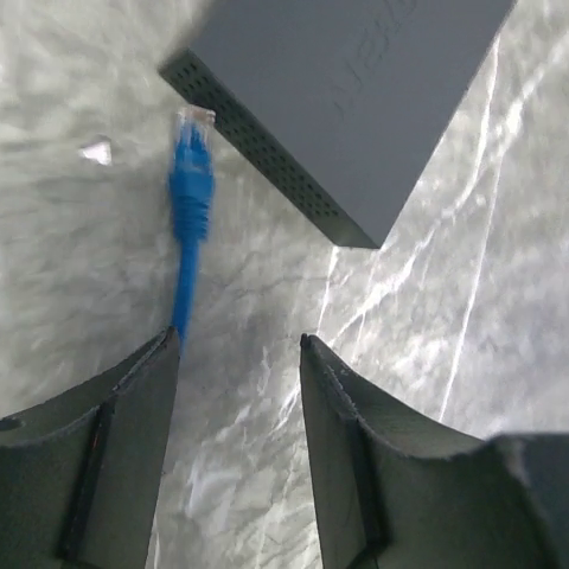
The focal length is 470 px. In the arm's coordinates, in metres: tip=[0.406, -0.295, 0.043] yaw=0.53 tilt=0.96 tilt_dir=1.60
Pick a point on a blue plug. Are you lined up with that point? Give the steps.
Blue plug: at (191, 178)
Spot straight below the gripper: (202, 330)
Offset right in the image ≈ -0.009 m
Offset up in the image ≈ 0.053 m
Image right, in the arm's axes = (cos(yaw), sin(yaw)) = (cos(0.53), sin(0.53)) = (0.863, 0.506)
Image up, in the arm's axes = (-sin(yaw), cos(yaw)) = (-0.506, 0.863)
Move = offset right × image right + offset up × image up = -0.009 × (0.863, 0.506) + 0.053 × (-0.506, 0.863) = (-0.035, 0.041) m
Target = tip + move = (0.406, -0.295) + (-0.035, 0.041) = (0.371, -0.254) m
Length of the move = √((-0.035)² + 0.041²) = 0.054 m
Lined up (within 0.02 m)? 0.054 ≥ 0.02, so no
